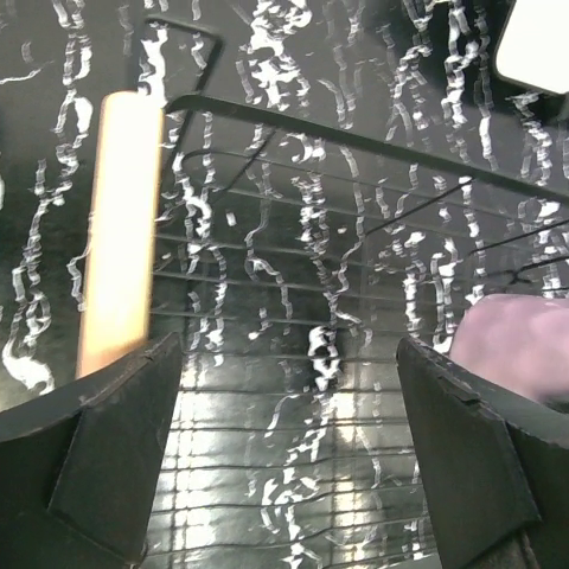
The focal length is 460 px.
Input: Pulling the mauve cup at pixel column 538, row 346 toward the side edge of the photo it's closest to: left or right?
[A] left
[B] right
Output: B
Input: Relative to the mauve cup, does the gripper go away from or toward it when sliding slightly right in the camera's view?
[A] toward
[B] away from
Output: A
